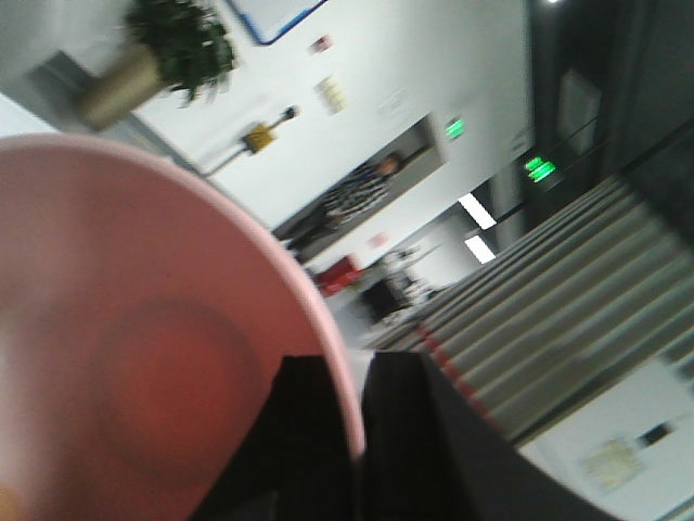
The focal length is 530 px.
Q: Could you estimate how far pixel [241, 339] is from the camera, in mm?
A: 156
Q: Estimate the true distance between pixel [165, 291] and pixel [483, 309]. I need it in mm.
A: 3410
Q: please estimate depth for pixel [144, 427]
I need it in mm.
A: 159
Q: How far away from the viewer does pixel [213, 320] sit, in mm?
A: 157
Q: I'd like the distance from the camera to pixel [233, 306]. I need it in mm.
A: 152
